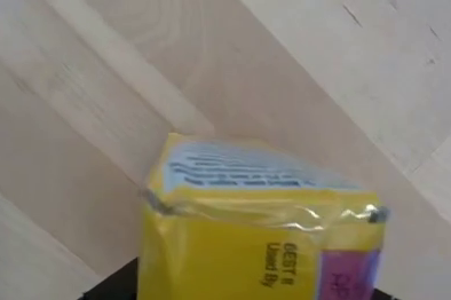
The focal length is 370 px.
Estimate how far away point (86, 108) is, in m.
0.174
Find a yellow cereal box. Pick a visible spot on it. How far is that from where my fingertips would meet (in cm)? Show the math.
Where the fingertips would meet: pixel (230, 269), depth ≈ 10.9 cm
Yellow cereal box: pixel (262, 235), depth ≈ 6.1 cm
Forward = object depth - fingertip depth = 6.1 - 10.9 = -4.8 cm
Right of the fingertips ≈ 0.1 cm
Down from the fingertips ≈ -1.4 cm
Straight-line distance = √(forward² + right² + down²) = √((-4.8)² + 0.1² + (-1.4)²) = 5.0 cm
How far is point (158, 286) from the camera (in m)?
0.064
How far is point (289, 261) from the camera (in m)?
0.061
